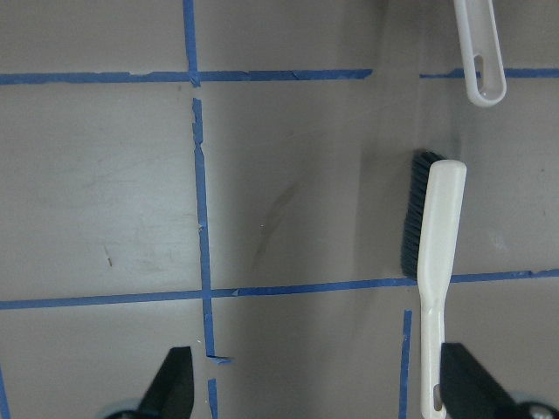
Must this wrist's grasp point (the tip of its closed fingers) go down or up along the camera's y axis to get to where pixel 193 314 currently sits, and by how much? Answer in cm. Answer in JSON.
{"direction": "down", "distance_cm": 6.2}

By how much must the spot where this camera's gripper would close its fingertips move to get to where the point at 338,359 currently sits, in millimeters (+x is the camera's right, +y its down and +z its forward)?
(57, 125, 338)

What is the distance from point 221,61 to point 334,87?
0.12 meters

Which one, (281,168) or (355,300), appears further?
(355,300)

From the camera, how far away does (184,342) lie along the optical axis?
1.552 ft

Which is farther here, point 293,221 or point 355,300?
point 355,300

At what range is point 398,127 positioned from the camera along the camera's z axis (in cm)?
44.2

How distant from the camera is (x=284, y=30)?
1.338 ft

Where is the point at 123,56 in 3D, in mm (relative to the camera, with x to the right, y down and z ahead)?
(-156, -152, 398)

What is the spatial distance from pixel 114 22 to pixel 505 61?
40.7cm

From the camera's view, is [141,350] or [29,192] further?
[141,350]

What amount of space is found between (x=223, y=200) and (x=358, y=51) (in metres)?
0.21

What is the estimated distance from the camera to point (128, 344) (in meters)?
0.47

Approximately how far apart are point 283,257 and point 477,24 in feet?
0.97

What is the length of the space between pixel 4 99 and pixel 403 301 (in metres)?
0.48

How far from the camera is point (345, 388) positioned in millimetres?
509

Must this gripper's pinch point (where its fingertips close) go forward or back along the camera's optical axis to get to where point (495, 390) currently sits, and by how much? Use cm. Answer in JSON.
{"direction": "back", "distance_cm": 4.8}

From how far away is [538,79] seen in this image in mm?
446

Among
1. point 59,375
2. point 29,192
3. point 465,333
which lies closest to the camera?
point 29,192

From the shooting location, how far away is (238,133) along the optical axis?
42.6 cm

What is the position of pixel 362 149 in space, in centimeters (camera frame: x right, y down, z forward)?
(8.8, -6.7, 44.3)

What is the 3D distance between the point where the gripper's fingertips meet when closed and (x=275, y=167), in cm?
29.7

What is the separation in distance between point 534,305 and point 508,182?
0.17 m

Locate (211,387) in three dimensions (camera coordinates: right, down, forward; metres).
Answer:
(-0.085, 0.213, 0.490)

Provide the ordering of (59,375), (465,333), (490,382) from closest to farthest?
(490,382), (59,375), (465,333)

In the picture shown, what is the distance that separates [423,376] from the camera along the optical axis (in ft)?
1.50

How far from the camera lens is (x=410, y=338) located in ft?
1.65
